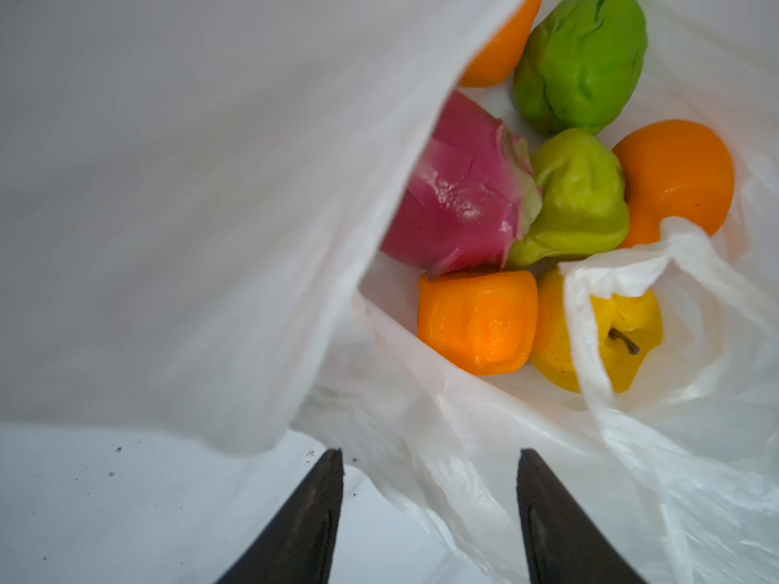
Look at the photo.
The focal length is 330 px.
1. For a person standing where the camera is and facing the same way, which hand, right or left, is farther from the plastic bag located at <171, 202>?
Options: left | right
right
2. If I add a logo on one half, which half keeps it off the part of the plastic bag located at <171, 202>, right or left?
Options: right | left
right
